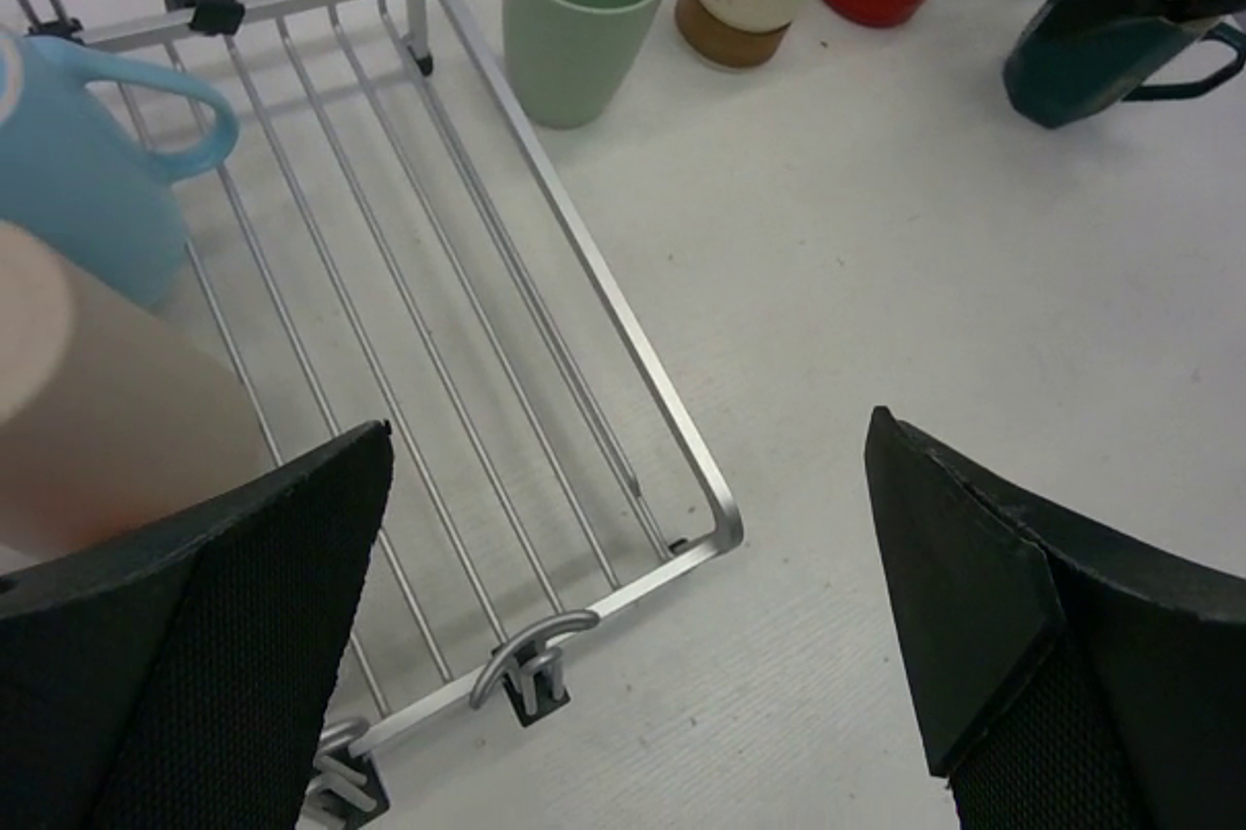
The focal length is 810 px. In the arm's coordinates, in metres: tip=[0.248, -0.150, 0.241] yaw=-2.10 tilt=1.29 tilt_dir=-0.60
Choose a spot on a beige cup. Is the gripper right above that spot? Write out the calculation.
Beige cup: at (104, 421)
Spot straight below the gripper: (523, 613)
Gap right in the image ~ -0.119 m
Gap up in the image ~ 0.025 m
Image right, in the arm's axes = (cos(yaw), sin(yaw)) = (cos(-2.10), sin(-2.10)) = (-0.505, -0.863)
Image up, in the arm's axes = (-sin(yaw), cos(yaw)) = (0.863, -0.505)
Move = gap right * image right + gap up * image up = -0.119 * (-0.505, -0.863) + 0.025 * (0.863, -0.505) = (0.082, 0.090) m
Goal = tip + move = (0.248, -0.150) + (0.082, 0.090) = (0.330, -0.060) m
Distance to move = sqrt(0.082**2 + 0.090**2) = 0.122 m
Lined up (within 0.02 m)? 0.122 >= 0.02, so no
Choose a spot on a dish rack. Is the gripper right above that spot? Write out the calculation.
Dish rack: at (680, 439)
Spot straight below the gripper: (523, 613)
Gap right in the image ~ 0.047 m
Gap up in the image ~ 0.054 m
Image right, in the arm's axes = (cos(yaw), sin(yaw)) = (cos(-2.10), sin(-2.10)) = (-0.505, -0.863)
Image up, in the arm's axes = (-sin(yaw), cos(yaw)) = (0.863, -0.505)
Move = gap right * image right + gap up * image up = 0.047 * (-0.505, -0.863) + 0.054 * (0.863, -0.505) = (0.023, -0.068) m
Goal = tip + move = (0.248, -0.150) + (0.023, -0.068) = (0.271, -0.218) m
Distance to move = sqrt(0.023**2 + (-0.068)**2) = 0.072 m
Lined up (within 0.02 m)? 0.072 >= 0.02, so no
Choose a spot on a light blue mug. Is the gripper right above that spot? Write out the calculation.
Light blue mug: at (83, 151)
Spot straight below the gripper: (523, 613)
Gap right in the image ~ -0.157 m
Gap up in the image ~ 0.119 m
Image right, in the arm's axes = (cos(yaw), sin(yaw)) = (cos(-2.10), sin(-2.10)) = (-0.505, -0.863)
Image up, in the arm's axes = (-sin(yaw), cos(yaw)) = (0.863, -0.505)
Move = gap right * image right + gap up * image up = -0.157 * (-0.505, -0.863) + 0.119 * (0.863, -0.505) = (0.182, 0.075) m
Goal = tip + move = (0.248, -0.150) + (0.182, 0.075) = (0.430, -0.075) m
Distance to move = sqrt(0.182**2 + 0.075**2) = 0.197 m
Lined up (within 0.02 m)? 0.197 >= 0.02, so no
